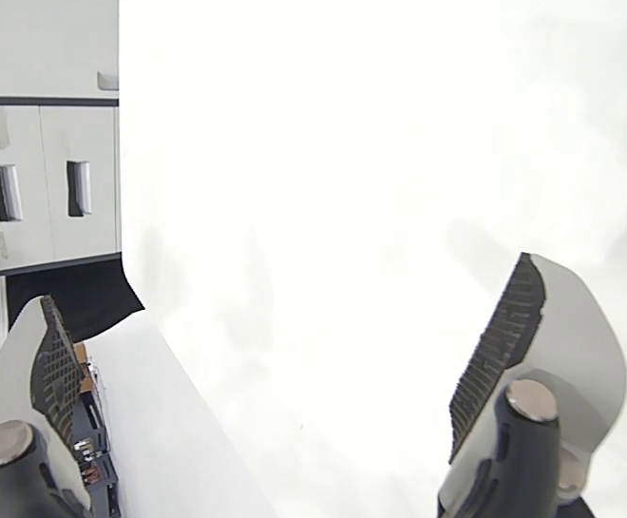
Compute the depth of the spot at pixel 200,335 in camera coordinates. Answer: It's roughly 20.2 in from the lens.
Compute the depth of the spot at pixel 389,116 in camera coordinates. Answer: It's roughly 9.9 in from the lens.
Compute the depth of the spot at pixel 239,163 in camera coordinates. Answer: It's roughly 15.3 in from the lens.
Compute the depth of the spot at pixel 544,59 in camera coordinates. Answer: It's roughly 7.2 in from the lens.
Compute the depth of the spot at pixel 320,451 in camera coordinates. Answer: It's roughly 14.2 in from the lens.
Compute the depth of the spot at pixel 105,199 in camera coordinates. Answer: It's roughly 37.9 in from the lens.
